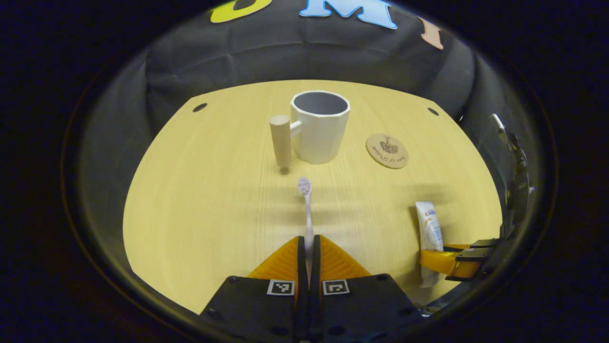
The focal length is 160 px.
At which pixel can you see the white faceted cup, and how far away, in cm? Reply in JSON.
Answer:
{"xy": [319, 126], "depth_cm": 18.1}

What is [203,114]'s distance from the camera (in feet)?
1.168

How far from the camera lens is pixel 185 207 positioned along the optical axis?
19.6 cm

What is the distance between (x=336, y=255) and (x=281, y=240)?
0.321 feet

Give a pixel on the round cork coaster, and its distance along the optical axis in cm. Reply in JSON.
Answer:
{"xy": [387, 151], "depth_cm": 26.5}

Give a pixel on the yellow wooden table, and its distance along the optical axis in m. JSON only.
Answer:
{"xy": [209, 200], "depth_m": 0.207}

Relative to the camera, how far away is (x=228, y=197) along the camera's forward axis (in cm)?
21.2

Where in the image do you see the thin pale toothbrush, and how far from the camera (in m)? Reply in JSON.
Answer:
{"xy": [305, 186], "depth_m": 0.182}

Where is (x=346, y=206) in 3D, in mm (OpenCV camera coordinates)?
(59, 54, 207)

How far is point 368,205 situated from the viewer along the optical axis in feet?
0.682

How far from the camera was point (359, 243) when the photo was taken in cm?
17.6

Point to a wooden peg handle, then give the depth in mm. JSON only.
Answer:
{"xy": [280, 140], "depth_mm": 171}

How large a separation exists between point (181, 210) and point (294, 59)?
70.6 centimetres

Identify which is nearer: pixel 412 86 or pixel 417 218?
pixel 417 218

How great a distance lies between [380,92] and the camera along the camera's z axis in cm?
44.9

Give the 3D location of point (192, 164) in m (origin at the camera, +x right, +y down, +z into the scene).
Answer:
(-0.228, -0.020, 0.248)

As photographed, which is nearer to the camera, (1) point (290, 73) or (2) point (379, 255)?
(2) point (379, 255)

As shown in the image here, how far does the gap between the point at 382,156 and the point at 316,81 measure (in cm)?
42.4

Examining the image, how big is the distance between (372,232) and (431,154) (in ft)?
0.892

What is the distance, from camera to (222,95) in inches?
16.94

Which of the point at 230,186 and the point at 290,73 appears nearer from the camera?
the point at 230,186

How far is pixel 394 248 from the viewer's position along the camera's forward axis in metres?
0.167
